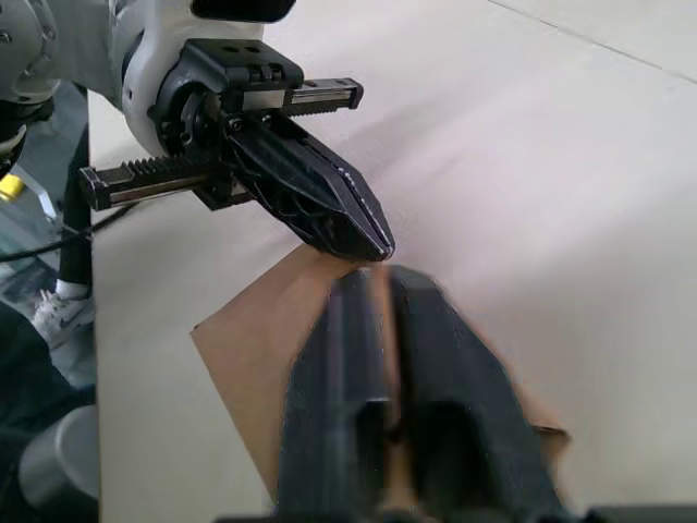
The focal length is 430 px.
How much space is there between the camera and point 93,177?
0.447ft

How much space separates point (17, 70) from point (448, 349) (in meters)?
0.22

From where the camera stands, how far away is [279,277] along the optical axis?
0.15m

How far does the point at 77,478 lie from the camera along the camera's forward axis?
29.8cm

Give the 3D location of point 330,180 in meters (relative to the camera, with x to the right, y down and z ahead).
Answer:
(-0.006, -0.025, 0.135)

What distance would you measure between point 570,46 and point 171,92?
236 millimetres

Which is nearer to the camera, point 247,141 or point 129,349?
point 247,141

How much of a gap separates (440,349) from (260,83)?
0.12 m

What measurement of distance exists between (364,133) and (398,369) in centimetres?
23.2

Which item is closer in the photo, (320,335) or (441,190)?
(320,335)

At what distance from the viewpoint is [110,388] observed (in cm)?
23.4

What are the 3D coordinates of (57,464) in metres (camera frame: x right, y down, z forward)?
(-0.203, 0.143, 0.296)

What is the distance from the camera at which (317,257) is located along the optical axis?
0.484 feet

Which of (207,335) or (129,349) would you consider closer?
(207,335)

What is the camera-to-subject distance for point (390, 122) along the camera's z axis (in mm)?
276

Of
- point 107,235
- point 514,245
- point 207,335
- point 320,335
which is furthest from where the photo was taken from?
point 107,235

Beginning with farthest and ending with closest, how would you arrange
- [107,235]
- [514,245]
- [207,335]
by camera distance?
[107,235] → [514,245] → [207,335]

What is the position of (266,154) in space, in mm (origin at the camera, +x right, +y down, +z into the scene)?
(-28, -35, 144)

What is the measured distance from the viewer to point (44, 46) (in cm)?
18.1

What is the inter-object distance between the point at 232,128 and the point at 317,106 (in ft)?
0.15

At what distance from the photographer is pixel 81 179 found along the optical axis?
139 millimetres

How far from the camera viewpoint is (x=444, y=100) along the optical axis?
27.1cm
